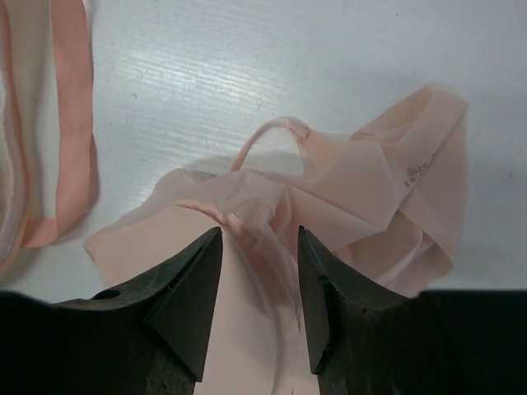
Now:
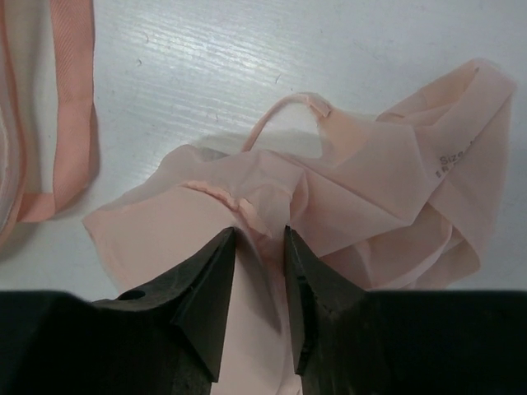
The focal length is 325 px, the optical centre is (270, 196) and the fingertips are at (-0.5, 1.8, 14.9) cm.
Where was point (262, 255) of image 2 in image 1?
[251, 261]
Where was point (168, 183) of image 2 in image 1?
[163, 203]
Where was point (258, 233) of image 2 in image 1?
[245, 242]
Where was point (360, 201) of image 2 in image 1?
[337, 211]
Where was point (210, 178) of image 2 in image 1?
[201, 196]
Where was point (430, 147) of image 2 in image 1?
[397, 161]
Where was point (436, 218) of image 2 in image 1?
[407, 224]
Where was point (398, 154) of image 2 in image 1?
[368, 168]
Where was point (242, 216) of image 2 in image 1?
[231, 229]
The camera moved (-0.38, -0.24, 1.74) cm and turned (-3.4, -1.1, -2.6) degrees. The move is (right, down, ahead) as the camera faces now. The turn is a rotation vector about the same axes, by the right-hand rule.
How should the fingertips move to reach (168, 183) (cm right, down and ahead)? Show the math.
Same point in image 1: (163, 203)
Lens distortion: small
Corrected for the turn = (163, 203) rotated by (3.4, 1.1, 2.6) degrees = (170, 179)
Disparity in y = 179 − 183 = -4 px, too small to triangulate
Depth ≈ 17.5 cm
Right of the camera = (x − centre x) × depth / focal length = (168 − 270) × 17.5 / 325 = -5.5 cm
Down from the camera = (y − centre y) × depth / focal length = (183 − 196) × 17.5 / 325 = -0.7 cm
Offset = (right, down, depth) − fingertips = (-5.5, -0.7, 17.5) − (-0.5, 1.8, 14.9) = (-5.0, -2.5, 2.6) cm
Would the fingertips close on that exact spot? no
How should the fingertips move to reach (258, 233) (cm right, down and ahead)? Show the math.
Same point in image 1: (245, 242)
Lens distortion: small, but the shift is too small to rely on once the turn is undone
Depth ≈ 14.2 cm
Right of the camera = (x − centre x) × depth / focal length = (258 − 270) × 14.2 / 325 = -0.5 cm
Down from the camera = (y − centre y) × depth / focal length = (233 − 196) × 14.2 / 325 = 1.6 cm
Offset = (right, down, depth) − fingertips = (-0.5, 1.6, 14.2) − (-0.5, 1.8, 14.9) = (0.0, -0.2, -0.7) cm
Would the fingertips close on that exact spot? yes
